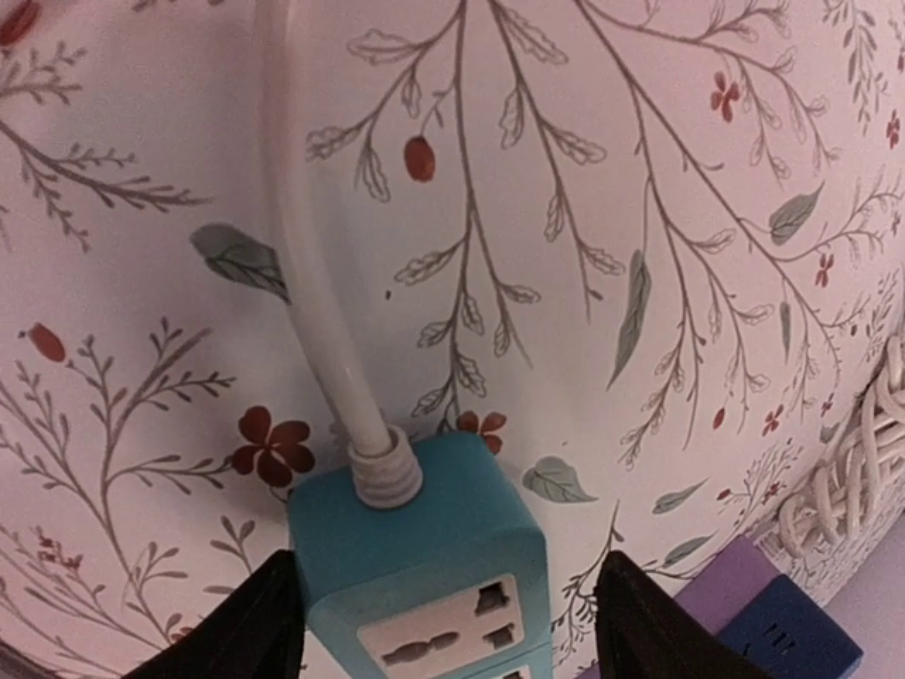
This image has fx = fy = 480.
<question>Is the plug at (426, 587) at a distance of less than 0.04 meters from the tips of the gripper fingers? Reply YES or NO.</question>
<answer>YES</answer>
